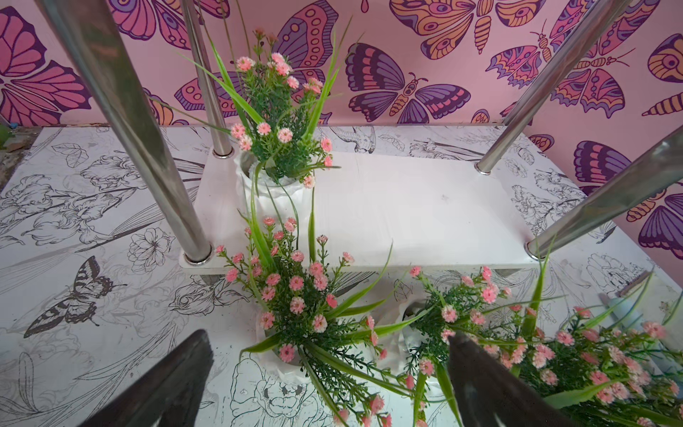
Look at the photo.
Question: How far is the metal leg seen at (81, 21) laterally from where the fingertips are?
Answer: I'd say 0.111 meters left.

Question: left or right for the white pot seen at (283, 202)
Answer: Left, I think.

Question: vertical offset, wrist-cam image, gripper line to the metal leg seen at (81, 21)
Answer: Should be 0.110 meters up.

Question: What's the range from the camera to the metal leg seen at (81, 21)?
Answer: Estimated at 0.107 meters.

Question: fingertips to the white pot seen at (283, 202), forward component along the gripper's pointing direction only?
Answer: About 0.158 meters.

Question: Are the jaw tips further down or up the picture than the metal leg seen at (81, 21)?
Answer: In the picture, the jaw tips appear further down.

